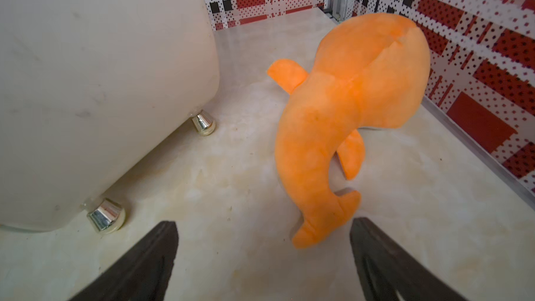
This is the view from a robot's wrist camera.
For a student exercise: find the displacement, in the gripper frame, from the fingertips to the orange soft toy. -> 0.088 m right, 0.034 m up and 0.107 m forward, gripper frame.
